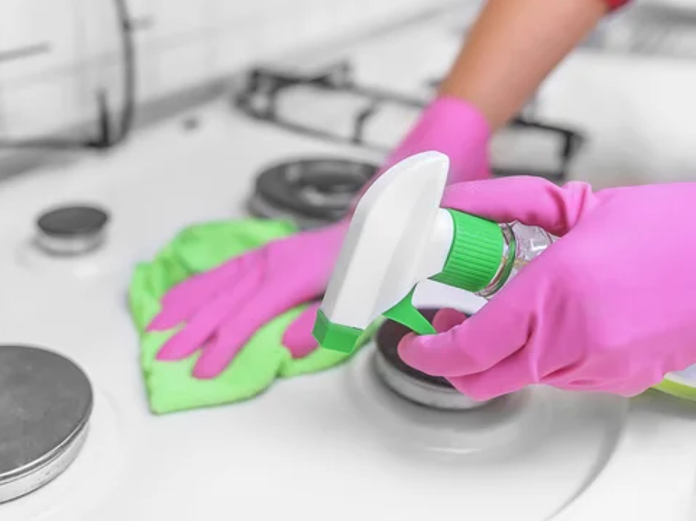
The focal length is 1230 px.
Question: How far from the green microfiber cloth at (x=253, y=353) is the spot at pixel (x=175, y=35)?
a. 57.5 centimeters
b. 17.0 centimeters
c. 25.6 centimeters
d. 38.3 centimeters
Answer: d

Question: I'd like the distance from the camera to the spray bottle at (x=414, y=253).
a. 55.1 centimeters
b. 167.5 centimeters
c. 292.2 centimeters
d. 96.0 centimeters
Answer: a

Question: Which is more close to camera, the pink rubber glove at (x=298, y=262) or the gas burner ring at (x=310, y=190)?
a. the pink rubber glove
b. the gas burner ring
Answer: a

